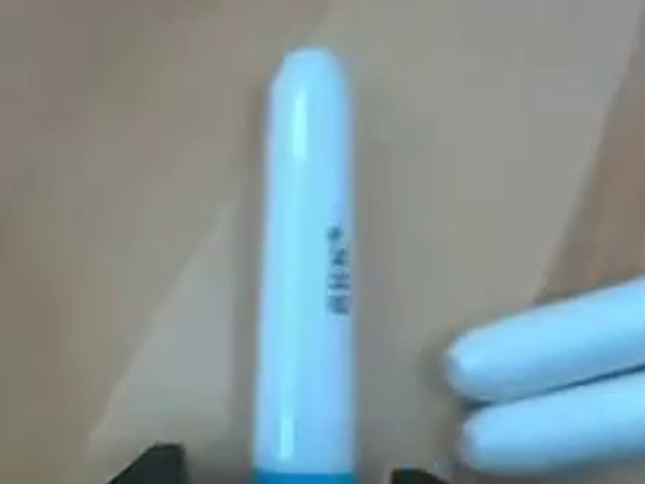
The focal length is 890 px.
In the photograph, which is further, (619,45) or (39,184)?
(619,45)

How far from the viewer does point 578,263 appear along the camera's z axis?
12.6cm

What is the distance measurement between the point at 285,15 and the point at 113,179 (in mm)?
31

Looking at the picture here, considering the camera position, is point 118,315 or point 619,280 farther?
point 619,280

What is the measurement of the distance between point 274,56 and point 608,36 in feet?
0.158

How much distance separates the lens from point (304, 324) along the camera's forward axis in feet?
0.343

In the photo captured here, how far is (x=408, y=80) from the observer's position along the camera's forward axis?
0.121 m

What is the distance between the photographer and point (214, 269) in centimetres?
11.0

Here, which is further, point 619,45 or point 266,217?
point 619,45

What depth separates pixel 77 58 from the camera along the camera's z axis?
107 millimetres

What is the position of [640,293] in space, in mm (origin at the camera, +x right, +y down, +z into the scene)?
(41, 7, 121)

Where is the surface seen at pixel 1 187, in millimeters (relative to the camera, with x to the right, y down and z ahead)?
(-38, -7, 102)

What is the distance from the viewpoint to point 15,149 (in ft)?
0.339

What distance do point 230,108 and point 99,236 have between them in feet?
0.076

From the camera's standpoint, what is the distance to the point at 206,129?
111 mm

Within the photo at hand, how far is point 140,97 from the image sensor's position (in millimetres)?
109

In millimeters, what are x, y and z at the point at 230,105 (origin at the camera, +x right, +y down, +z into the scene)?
(-12, -17, 113)

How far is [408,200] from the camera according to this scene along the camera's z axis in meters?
0.119

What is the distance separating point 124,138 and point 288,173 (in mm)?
20

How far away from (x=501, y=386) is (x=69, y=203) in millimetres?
59
